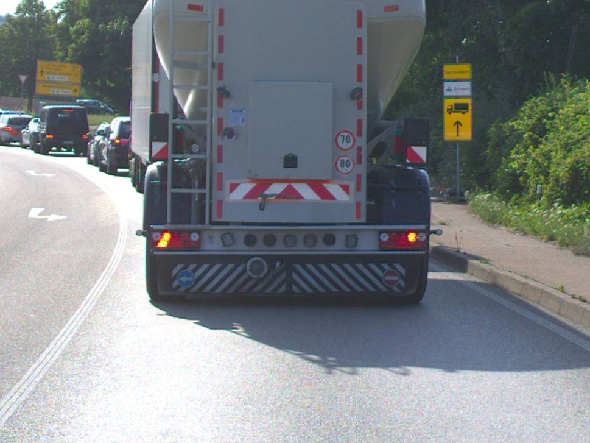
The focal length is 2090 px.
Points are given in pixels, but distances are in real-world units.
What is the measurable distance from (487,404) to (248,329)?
4.41 m

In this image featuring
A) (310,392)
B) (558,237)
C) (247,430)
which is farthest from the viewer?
(558,237)

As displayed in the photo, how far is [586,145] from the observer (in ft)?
104

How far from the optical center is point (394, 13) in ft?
60.1

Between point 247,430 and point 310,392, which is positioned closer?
point 247,430

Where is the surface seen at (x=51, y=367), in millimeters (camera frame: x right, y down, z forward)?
(-1551, 922, 13410)

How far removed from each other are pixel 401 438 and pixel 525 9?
113ft

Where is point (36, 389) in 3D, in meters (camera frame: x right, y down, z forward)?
(-1.51, 0.98, 12.35)

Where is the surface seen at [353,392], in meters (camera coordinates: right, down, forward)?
(0.34, 1.00, 12.36)

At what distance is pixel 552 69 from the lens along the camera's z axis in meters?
44.5

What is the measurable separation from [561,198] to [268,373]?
21511mm

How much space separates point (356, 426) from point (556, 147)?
26.3 metres

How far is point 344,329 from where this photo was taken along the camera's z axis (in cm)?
1632

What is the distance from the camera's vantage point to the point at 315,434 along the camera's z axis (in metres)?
10.6

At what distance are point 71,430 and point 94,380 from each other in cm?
206

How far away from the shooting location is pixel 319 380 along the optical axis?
42.5 feet

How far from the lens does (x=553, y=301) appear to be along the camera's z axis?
61.6ft

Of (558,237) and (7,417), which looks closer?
(7,417)

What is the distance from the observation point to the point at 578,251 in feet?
83.6

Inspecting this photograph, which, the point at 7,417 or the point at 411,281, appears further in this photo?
the point at 411,281

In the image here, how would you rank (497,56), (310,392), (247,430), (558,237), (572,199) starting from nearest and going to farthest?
(247,430)
(310,392)
(558,237)
(572,199)
(497,56)

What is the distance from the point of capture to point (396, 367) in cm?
1374

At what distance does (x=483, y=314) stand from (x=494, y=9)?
31.6m
